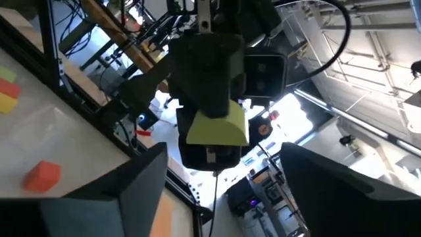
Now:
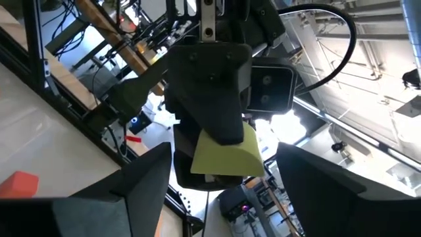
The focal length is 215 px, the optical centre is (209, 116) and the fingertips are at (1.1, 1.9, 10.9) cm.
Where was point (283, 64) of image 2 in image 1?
[276, 52]
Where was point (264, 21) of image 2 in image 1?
[261, 13]
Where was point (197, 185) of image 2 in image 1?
[200, 166]
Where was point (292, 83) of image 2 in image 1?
[285, 70]
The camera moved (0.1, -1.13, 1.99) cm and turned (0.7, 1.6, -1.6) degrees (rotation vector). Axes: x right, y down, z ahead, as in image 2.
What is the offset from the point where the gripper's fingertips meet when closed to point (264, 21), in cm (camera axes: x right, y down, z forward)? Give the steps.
Same point in image 1: (261, 13)
Lens distortion: small
Without the rotation = (261, 13) rotated by (-0.7, -1.6, 1.6) degrees = (257, 18)
Disparity in x = 257 - 264 = -7 px, too small to triangulate
Depth: about 22.3 cm
Right of the camera: about 5.8 cm
Down from the camera: about -10.0 cm
From the fingertips = (right, down, depth) - fingertips = (5.8, -10.0, 22.3) - (1.1, 1.9, 10.9) = (4.7, -11.9, 11.4) cm
Between the fingers? no
